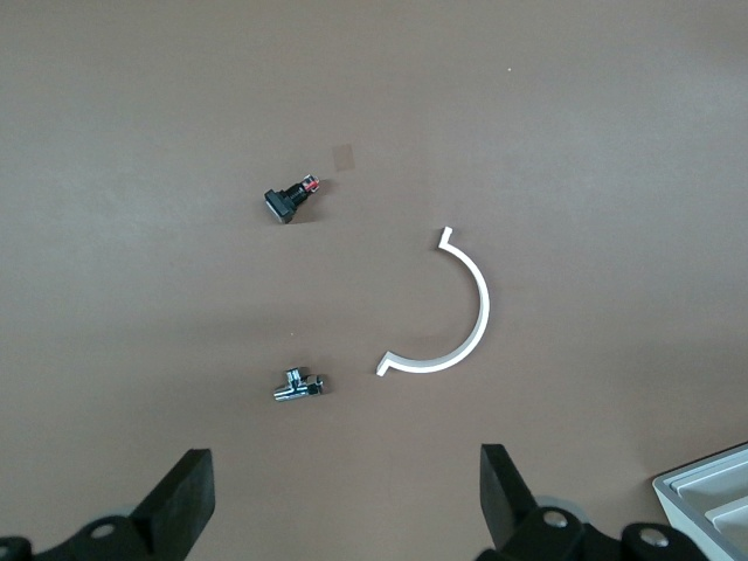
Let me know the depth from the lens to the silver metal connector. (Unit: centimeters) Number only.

55.0

